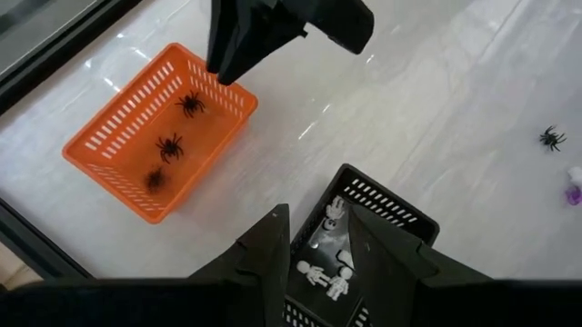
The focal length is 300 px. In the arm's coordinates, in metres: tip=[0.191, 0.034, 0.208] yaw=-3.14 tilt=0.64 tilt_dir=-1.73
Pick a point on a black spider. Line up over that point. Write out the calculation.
Black spider: at (550, 139)
Spot straight below the gripper: (280, 240)
Error right in the image ≈ 0.345 m
Error up in the image ≈ 0.127 m
Image right, in the arm's axes = (cos(yaw), sin(yaw)) = (cos(-3.14), sin(-3.14)) = (-1.000, -0.002)
Image up, in the arm's axes = (-sin(yaw), cos(yaw)) = (0.002, -1.000)
Move = error right * image right + error up * image up = 0.345 * (-1.000, -0.002) + 0.127 * (0.002, -1.000) = (-0.345, -0.128) m
Goal = tip + move = (0.191, 0.034) + (-0.345, -0.128) = (-0.154, -0.094) m
Length of the move = sqrt((-0.345)^2 + (-0.128)^2) = 0.368 m
Lined up before moving (within 0.02 m)? 0.368 >= 0.02, so no
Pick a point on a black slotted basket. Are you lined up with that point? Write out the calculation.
Black slotted basket: at (352, 185)
Spot straight below the gripper: (280, 240)
Error right in the image ≈ 0.071 m
Error up in the image ≈ 0.054 m
Image right, in the arm's axes = (cos(yaw), sin(yaw)) = (cos(-3.14), sin(-3.14)) = (-1.000, -0.002)
Image up, in the arm's axes = (-sin(yaw), cos(yaw)) = (0.002, -1.000)
Move = error right * image right + error up * image up = 0.071 * (-1.000, -0.002) + 0.054 * (0.002, -1.000) = (-0.071, -0.054) m
Goal = tip + move = (0.191, 0.034) + (-0.071, -0.054) = (0.120, -0.020) m
Length of the move = sqrt((-0.071)^2 + (-0.054)^2) = 0.089 m
Lined up (within 0.02 m)? 0.089 >= 0.02, so no
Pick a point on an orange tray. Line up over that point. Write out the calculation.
Orange tray: at (112, 150)
Spot straight below the gripper: (280, 240)
Error right in the image ≈ -0.179 m
Error up in the image ≈ 0.089 m
Image right, in the arm's axes = (cos(yaw), sin(yaw)) = (cos(-3.14), sin(-3.14)) = (-1.000, -0.002)
Image up, in the arm's axes = (-sin(yaw), cos(yaw)) = (0.002, -1.000)
Move = error right * image right + error up * image up = -0.179 * (-1.000, -0.002) + 0.089 * (0.002, -1.000) = (0.179, -0.089) m
Goal = tip + move = (0.191, 0.034) + (0.179, -0.089) = (0.370, -0.055) m
Length of the move = sqrt(0.179^2 + (-0.089)^2) = 0.200 m
Lined up before moving (within 0.02 m)? 0.200 >= 0.02, so no
